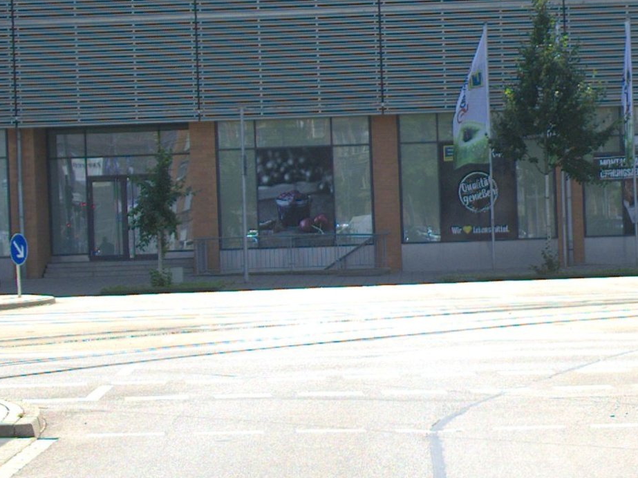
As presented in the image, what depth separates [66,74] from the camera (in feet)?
228

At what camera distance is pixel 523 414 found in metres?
17.7

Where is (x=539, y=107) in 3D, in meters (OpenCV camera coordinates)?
(5.60, -3.33, 60.09)

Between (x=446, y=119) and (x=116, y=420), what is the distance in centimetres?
5256

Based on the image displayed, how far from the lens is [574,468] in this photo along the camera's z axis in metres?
14.0

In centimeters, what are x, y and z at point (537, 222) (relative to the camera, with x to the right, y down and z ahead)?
(642, -49, 6935)

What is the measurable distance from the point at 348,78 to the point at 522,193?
20.0 ft

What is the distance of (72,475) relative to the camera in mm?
13974

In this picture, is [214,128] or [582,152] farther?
[214,128]

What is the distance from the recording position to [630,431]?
16.3 metres

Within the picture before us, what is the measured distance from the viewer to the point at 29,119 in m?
69.8

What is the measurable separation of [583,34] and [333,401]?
51.1 m

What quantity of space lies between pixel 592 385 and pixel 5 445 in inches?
238

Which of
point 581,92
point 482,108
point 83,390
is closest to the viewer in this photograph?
point 83,390

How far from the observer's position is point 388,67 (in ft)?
226

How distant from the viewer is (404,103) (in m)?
69.1

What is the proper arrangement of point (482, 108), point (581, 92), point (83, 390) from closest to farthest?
point (83, 390) → point (581, 92) → point (482, 108)

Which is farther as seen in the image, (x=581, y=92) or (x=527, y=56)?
(x=527, y=56)

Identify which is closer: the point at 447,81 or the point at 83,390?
the point at 83,390

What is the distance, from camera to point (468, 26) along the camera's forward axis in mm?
68782

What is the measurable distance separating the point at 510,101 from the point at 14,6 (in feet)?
48.5

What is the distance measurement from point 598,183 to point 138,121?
13583mm

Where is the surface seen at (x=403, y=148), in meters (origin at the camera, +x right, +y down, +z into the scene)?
(2.47, -2.64, 69.55)
